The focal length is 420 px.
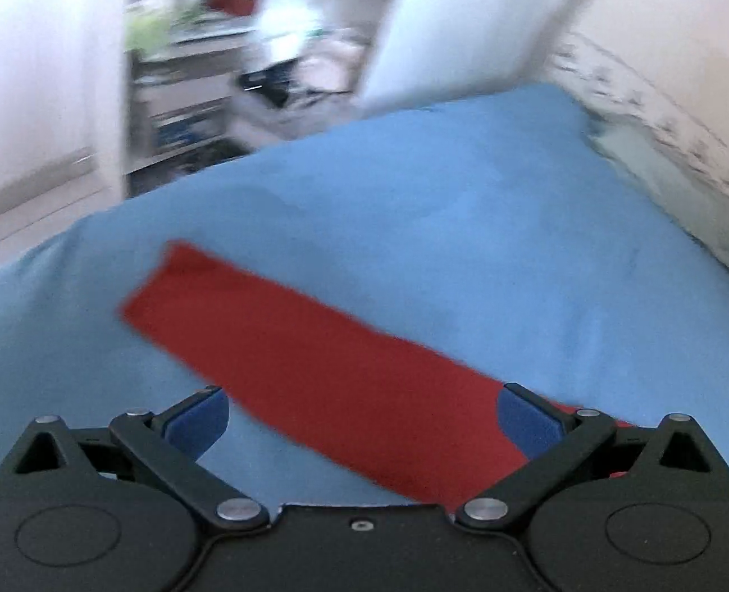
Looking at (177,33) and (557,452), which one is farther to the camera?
(177,33)

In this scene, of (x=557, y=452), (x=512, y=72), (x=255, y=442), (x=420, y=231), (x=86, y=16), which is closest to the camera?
(x=557, y=452)

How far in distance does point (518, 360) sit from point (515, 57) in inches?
55.74

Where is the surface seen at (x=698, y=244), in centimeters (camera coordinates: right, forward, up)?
(94.7, 89.2, 14.6)

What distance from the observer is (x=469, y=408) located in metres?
0.34

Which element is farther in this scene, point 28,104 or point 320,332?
point 28,104

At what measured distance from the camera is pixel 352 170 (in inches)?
19.79

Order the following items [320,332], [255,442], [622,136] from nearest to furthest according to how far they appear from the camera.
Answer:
[255,442] → [320,332] → [622,136]

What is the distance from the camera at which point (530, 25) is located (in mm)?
1248

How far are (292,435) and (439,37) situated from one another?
1.01m

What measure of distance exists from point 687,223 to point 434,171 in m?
0.89

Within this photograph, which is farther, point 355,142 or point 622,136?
point 622,136

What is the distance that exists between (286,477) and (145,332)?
150mm

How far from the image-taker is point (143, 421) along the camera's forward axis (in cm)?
9.0

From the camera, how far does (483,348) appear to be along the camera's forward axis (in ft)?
1.27

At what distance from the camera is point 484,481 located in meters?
0.29

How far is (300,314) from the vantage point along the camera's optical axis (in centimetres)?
34.1

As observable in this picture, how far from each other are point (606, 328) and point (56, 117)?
1.17 m

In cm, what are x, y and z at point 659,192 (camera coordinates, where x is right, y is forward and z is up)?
(83.0, 93.3, 29.2)

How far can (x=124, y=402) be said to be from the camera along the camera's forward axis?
0.806 ft

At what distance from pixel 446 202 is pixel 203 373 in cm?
37.3

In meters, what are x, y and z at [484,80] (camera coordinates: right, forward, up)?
(0.415, 1.255, 0.743)

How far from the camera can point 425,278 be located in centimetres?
42.2
